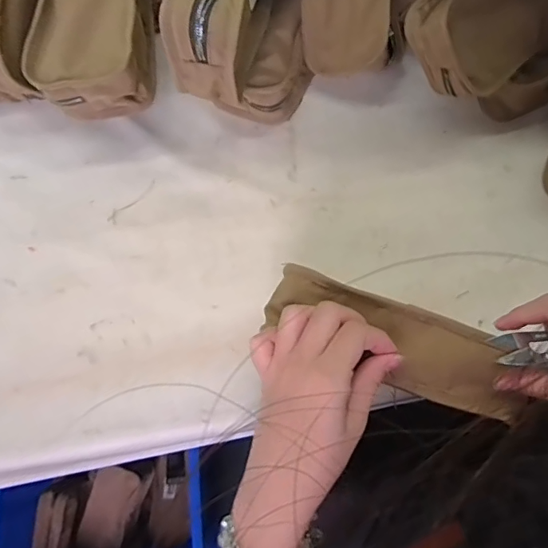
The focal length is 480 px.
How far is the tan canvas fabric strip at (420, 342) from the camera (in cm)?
33.1
